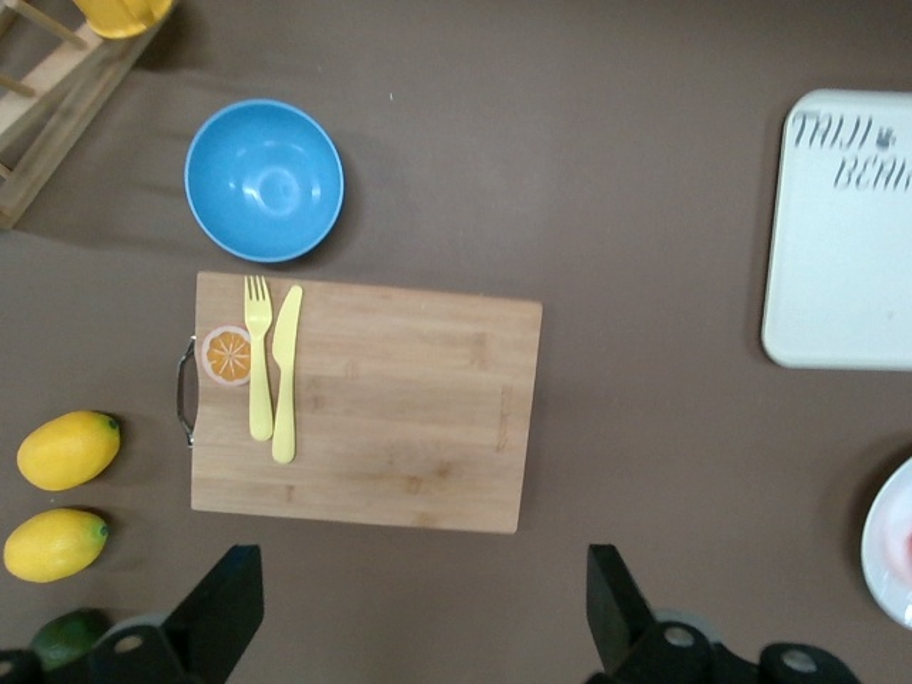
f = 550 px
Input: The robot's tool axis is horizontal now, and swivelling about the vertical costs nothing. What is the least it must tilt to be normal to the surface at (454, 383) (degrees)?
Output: Approximately 89 degrees
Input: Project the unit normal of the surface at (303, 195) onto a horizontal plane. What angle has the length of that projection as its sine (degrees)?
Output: Approximately 11 degrees
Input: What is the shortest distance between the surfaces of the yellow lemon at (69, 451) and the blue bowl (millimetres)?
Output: Approximately 197 millimetres
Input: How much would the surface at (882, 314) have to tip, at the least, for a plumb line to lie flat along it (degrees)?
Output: Approximately 90 degrees
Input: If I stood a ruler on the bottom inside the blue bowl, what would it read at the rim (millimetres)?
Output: Approximately 40 millimetres
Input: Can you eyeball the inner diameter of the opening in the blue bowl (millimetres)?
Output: Approximately 125 millimetres
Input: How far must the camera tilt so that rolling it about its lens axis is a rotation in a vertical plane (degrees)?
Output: Approximately 83 degrees
